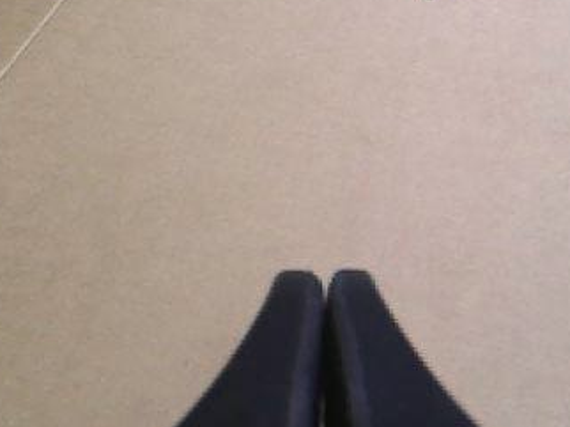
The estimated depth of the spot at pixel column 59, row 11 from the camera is 44 centimeters.
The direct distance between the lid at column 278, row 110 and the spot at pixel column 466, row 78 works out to 9 centimeters.
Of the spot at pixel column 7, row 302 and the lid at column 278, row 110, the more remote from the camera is the lid at column 278, row 110.
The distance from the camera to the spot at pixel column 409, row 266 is 34 centimeters.
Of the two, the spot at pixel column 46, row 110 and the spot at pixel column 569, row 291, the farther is the spot at pixel column 46, row 110.
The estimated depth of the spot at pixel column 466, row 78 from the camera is 41 centimeters.
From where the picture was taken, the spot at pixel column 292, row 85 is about 40 centimeters away.
